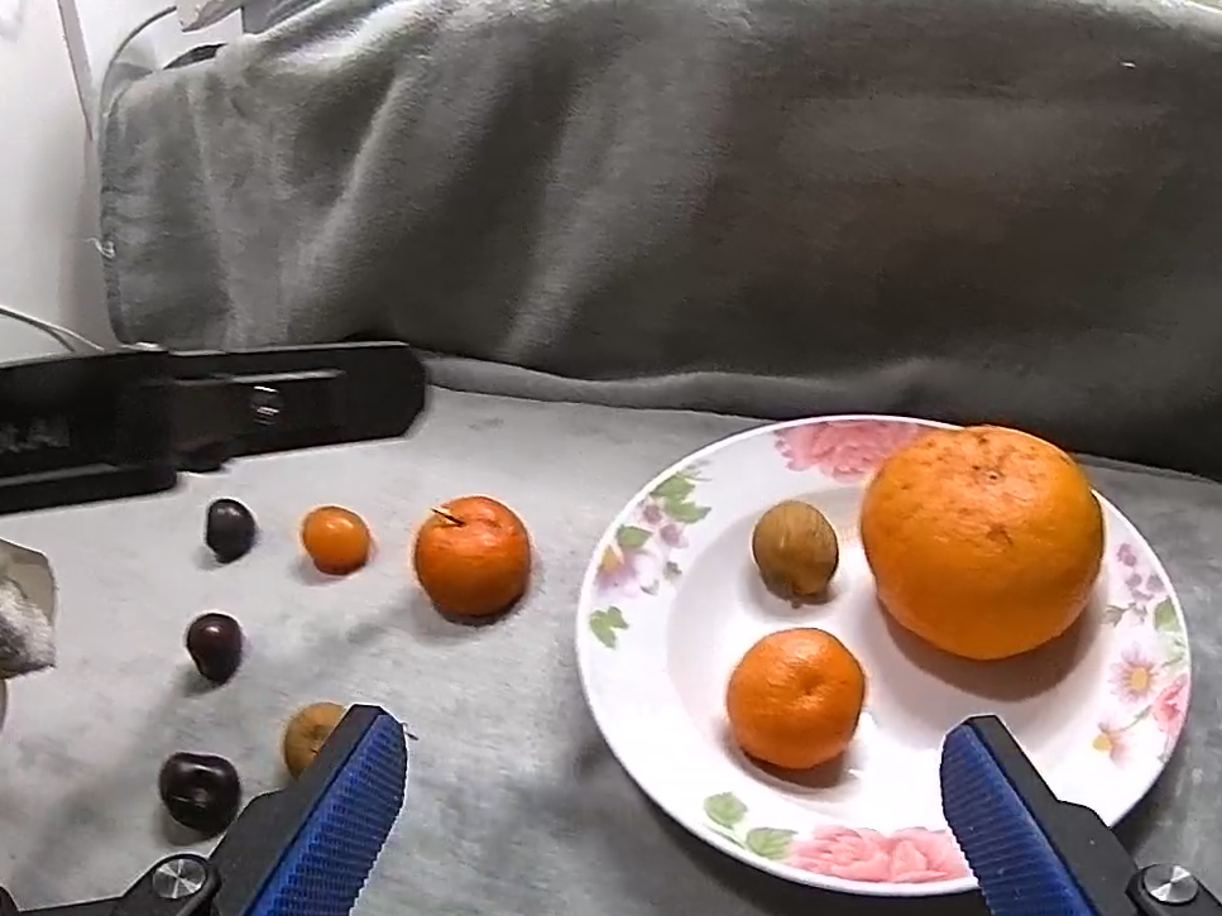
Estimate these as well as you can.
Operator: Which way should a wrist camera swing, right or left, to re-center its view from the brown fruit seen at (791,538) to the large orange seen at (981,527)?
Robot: Right
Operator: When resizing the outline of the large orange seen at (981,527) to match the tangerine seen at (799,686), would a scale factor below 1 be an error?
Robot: No
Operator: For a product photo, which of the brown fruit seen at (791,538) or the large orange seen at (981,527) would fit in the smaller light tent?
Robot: The brown fruit
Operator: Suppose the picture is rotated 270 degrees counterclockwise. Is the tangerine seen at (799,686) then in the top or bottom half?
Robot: Bottom
